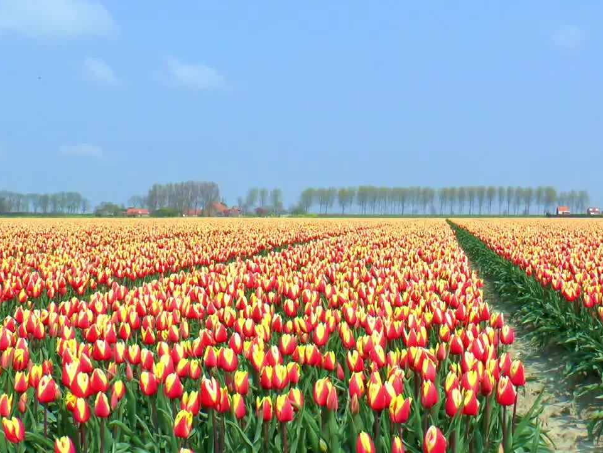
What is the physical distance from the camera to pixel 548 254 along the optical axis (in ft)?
40.7

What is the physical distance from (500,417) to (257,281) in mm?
4738

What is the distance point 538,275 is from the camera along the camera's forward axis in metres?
8.93

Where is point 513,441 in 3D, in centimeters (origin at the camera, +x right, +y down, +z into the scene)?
(125, 127, 342)

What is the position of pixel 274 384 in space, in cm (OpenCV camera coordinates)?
(-16, 92, 339)

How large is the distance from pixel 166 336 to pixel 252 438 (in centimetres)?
181

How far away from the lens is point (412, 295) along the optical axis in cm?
661

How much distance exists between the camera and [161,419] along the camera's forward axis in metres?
3.56

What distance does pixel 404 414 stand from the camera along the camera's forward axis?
9.37 feet

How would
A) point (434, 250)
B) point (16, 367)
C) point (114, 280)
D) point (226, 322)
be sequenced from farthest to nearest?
point (434, 250) > point (114, 280) > point (226, 322) > point (16, 367)

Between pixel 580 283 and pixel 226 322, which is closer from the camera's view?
pixel 226 322

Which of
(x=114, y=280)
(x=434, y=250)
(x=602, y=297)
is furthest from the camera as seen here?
(x=434, y=250)

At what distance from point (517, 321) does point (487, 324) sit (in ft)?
12.6

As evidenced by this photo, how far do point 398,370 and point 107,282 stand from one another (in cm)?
647

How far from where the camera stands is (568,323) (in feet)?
23.7

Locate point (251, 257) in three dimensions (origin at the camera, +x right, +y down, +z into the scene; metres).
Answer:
(-1.36, 0.85, 15.81)

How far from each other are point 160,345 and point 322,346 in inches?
56.0

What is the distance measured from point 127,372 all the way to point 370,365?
1632 mm

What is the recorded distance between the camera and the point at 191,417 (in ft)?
9.63

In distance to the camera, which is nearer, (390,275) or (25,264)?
(390,275)

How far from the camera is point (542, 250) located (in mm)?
13885

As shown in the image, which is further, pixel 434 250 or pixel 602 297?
pixel 434 250

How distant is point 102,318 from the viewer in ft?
15.8
